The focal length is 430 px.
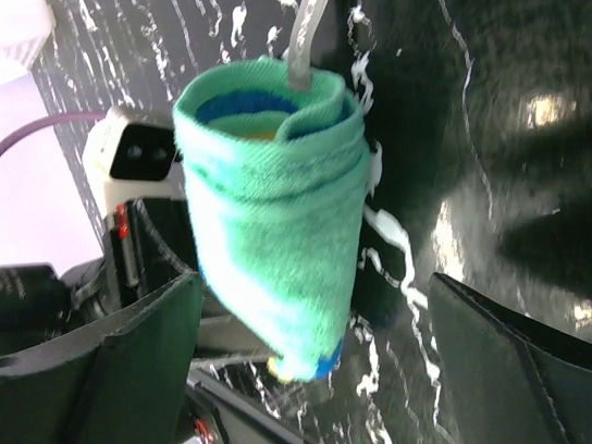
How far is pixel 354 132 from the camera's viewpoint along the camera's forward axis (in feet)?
0.49

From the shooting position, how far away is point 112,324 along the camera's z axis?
100 mm

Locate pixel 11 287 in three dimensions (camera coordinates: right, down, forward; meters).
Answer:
(-0.174, 0.040, 0.267)

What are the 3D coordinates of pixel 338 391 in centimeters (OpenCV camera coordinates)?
(2.8, 10.8, 26.9)

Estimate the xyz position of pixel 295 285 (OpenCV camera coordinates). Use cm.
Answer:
(0.0, 2.6, 17.3)

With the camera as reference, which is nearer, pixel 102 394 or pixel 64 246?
pixel 102 394

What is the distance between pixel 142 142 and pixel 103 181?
1.29 inches

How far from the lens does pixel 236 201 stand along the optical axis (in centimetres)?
14.9

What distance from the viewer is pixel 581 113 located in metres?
0.11

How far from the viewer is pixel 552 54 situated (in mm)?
112

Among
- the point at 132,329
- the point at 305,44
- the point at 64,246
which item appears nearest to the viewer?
the point at 132,329

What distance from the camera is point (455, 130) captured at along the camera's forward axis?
14.4cm

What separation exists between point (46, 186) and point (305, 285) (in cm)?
74.6

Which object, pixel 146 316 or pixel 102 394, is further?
pixel 146 316

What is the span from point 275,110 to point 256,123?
0.42 inches

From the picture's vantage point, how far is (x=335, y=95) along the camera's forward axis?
15.4 centimetres

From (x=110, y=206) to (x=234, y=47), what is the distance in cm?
12.1

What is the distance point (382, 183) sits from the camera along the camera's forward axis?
7.06 inches

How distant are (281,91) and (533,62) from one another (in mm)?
96

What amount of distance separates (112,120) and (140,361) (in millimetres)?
199

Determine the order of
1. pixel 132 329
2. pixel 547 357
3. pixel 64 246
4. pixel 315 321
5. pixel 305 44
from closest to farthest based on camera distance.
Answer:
1. pixel 547 357
2. pixel 132 329
3. pixel 305 44
4. pixel 315 321
5. pixel 64 246

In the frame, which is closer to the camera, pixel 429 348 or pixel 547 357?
pixel 547 357

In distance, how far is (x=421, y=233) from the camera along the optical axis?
6.73 inches
